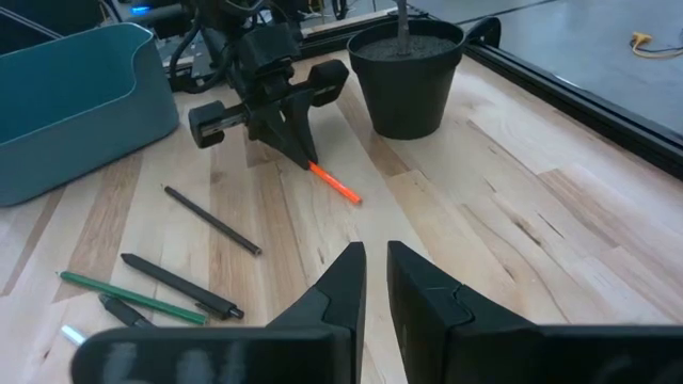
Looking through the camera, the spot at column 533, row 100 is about 0.420 metres away.
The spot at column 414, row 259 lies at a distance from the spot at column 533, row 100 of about 0.414 metres.
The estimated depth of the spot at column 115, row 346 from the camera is 0.035 metres.
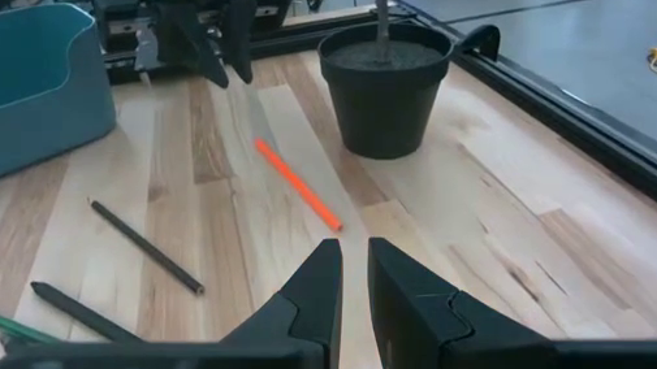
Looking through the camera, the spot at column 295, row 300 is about 0.071 metres away.
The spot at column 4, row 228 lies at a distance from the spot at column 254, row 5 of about 0.304 metres.
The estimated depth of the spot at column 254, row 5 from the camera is 0.395 metres.
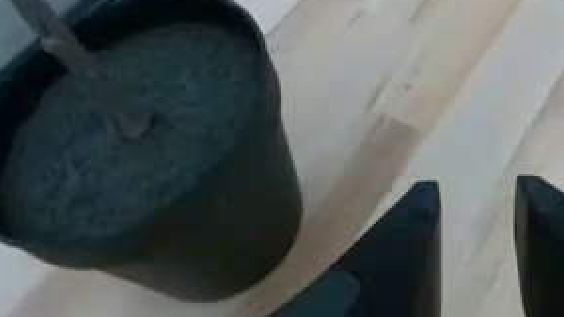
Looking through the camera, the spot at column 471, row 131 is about 0.311 metres away.
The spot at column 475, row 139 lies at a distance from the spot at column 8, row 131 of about 0.205 metres.
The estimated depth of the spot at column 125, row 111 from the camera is 0.257 metres.
